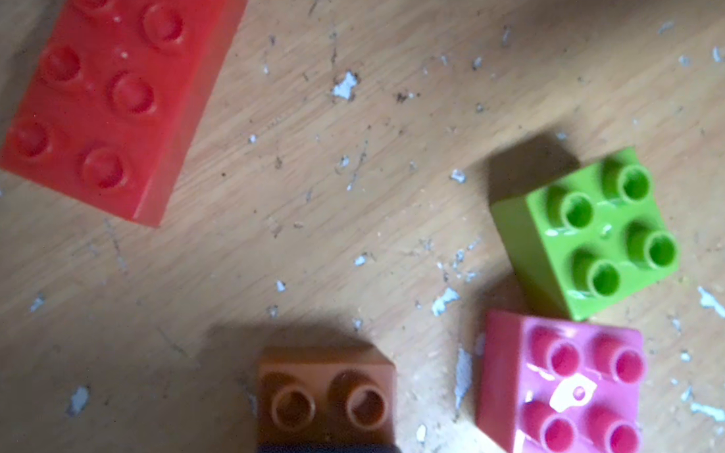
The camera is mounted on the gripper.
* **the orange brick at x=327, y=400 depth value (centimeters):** 9.3
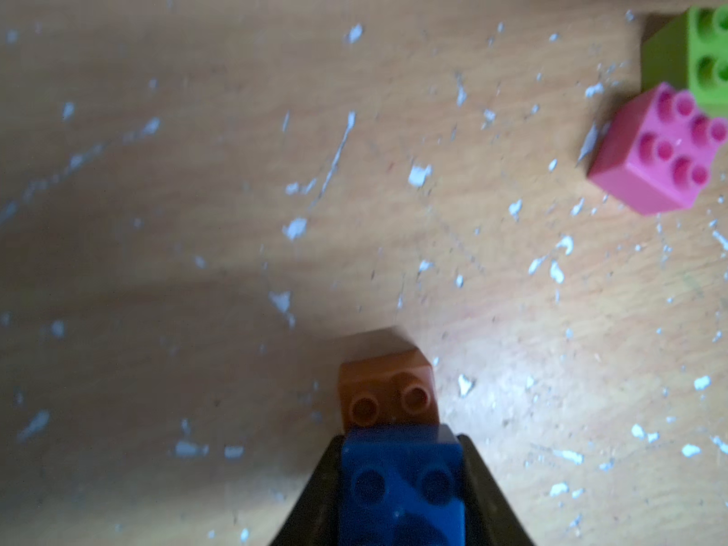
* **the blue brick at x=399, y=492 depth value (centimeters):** 7.1
